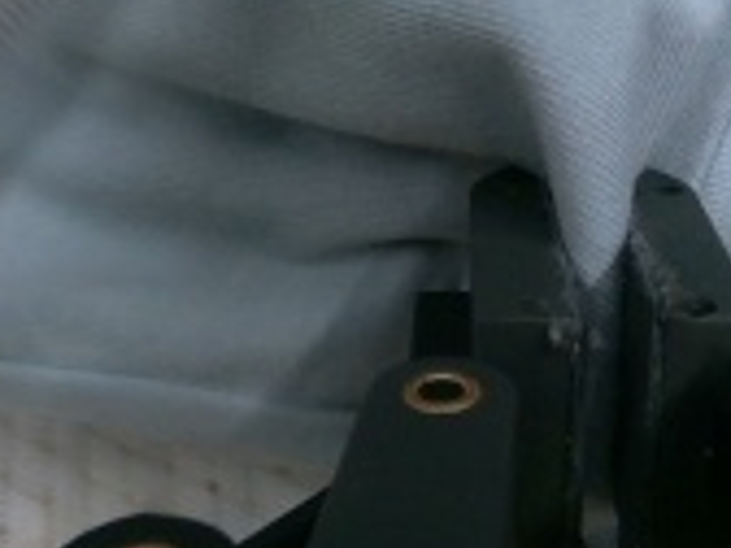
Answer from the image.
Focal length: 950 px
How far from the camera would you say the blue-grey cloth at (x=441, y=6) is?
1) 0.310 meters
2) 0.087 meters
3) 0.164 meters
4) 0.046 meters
2) 0.087 meters
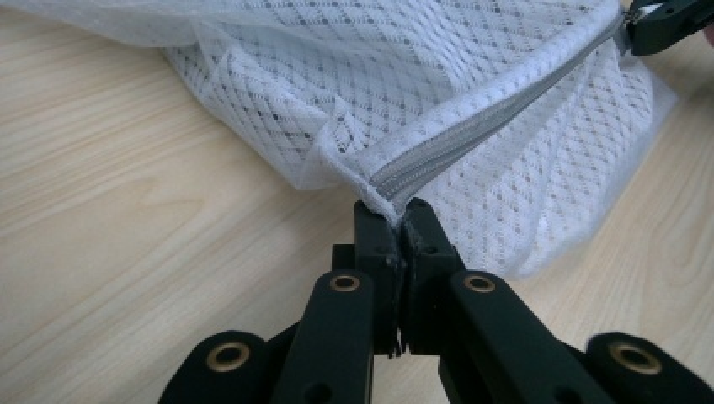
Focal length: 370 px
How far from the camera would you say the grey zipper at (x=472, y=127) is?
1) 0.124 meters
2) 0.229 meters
1) 0.124 meters
